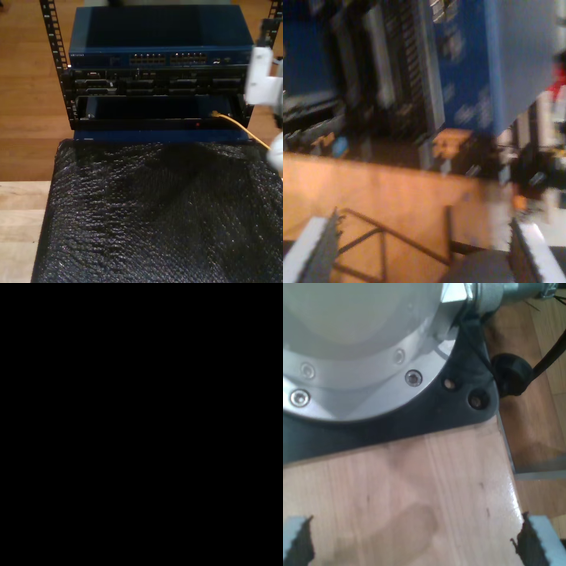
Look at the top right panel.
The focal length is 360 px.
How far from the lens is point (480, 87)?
250 mm

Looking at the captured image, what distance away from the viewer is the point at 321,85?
354 millimetres

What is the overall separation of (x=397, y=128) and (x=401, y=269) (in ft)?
1.829

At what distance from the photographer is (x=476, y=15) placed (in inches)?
9.23

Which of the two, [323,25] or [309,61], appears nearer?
[323,25]

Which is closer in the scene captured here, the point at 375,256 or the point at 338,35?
the point at 338,35

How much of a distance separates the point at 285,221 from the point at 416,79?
27.9 centimetres

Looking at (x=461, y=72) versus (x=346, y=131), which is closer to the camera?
(x=461, y=72)

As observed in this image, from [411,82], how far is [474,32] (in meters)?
0.059

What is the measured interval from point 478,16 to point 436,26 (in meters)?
0.029

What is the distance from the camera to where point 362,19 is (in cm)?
27.0

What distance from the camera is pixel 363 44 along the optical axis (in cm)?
27.9

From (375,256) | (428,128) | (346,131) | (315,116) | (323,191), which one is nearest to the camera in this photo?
(428,128)

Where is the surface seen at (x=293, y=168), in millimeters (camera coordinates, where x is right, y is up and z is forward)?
(-159, -33, 440)

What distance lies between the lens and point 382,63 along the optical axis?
0.278 m

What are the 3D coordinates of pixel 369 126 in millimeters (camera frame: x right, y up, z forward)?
(-48, 13, 310)

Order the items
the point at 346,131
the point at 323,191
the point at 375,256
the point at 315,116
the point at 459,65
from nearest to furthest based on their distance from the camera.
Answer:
1. the point at 459,65
2. the point at 346,131
3. the point at 315,116
4. the point at 323,191
5. the point at 375,256

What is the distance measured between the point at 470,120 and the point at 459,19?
0.229 ft

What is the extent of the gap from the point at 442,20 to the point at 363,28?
6.6cm

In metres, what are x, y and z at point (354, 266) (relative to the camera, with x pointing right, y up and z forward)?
(-0.124, -0.222, 0.641)

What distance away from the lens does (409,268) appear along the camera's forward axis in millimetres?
789

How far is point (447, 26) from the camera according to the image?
0.793 ft

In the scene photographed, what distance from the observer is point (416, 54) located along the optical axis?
256 millimetres
